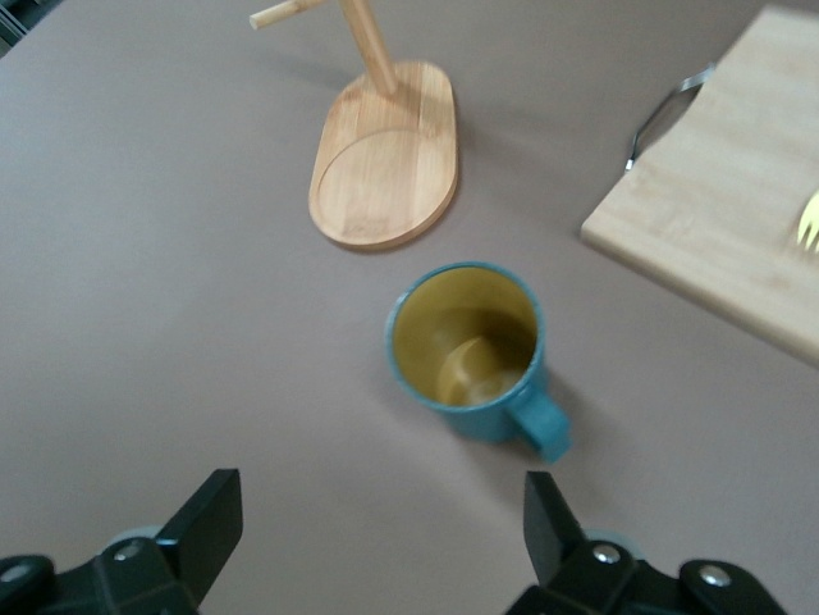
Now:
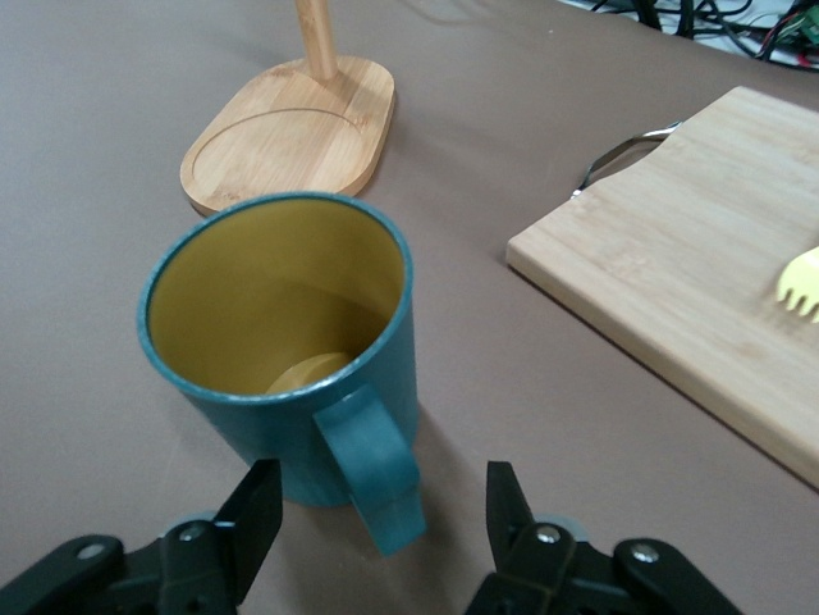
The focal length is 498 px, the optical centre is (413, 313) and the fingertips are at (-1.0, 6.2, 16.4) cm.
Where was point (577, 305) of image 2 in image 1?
[643, 268]
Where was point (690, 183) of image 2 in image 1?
[724, 136]
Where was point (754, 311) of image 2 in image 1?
[781, 250]
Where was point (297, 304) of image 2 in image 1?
[452, 318]
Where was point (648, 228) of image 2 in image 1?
[691, 191]
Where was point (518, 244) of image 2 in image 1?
[590, 227]
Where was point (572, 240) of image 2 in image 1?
[631, 214]
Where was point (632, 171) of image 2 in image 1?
[673, 135]
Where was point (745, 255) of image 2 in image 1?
[774, 198]
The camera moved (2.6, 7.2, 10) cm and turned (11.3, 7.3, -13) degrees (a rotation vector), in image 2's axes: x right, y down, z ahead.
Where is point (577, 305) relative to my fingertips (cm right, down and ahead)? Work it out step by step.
Same point in image 1: (643, 268)
Lens distortion: small
With the camera's turn undone = (643, 268) rotated by (-11.3, -7.3, 13) degrees = (565, 410)
Shift in y = 410 - 305 = 105 px
Pixels from centre = 410 - 313 = 97 px
Depth = (focal length × move down - pixels from centre × move ahead) / shift = (498 × 7.2 - 97 × 10) / 105 = (3585.6 - 970) / 105 = 2615.6 / 105 = 24.9 cm
Right of the camera = (x - centre x) × depth / focal length = (577 - 413) × 24.9 / 498 = 8.2 cm
Down from the camera = (y - centre y) × depth / focal length = (305 - 313) × 24.9 / 498 = -0.4 cm
From the fingertips = (right, down, depth) - fingertips = (8.2, -0.4, 24.9) - (-1.0, 6.2, 16.4) = (9.2, -6.6, 8.5) cm
Between the fingers? no
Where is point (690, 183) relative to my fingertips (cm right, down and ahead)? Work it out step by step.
Same point in image 1: (724, 136)
Lens distortion: small
With the camera's turn undone = (724, 136) rotated by (-11.3, -7.3, 13) degrees = (651, 307)
Shift in y = 307 - 183 = 124 px
Pixels from centre = 307 - 313 = -6 px
Depth = (focal length × move down - pixels from centre × move ahead) / shift = (498 × 7.2 - (-6) × 10) / 124 = (3585.6 - (-60)) / 124 = 3645.6 / 124 = 29.4 cm
Right of the camera = (x - centre x) × depth / focal length = (690 - 413) × 29.4 / 498 = 16.4 cm
Down from the camera = (y - centre y) × depth / focal length = (183 - 313) × 29.4 / 498 = -7.7 cm
From the fingertips = (right, down, depth) - fingertips = (16.4, -7.7, 29.4) - (-1.0, 6.2, 16.4) = (17.4, -13.9, 13.0) cm
Between the fingers? no
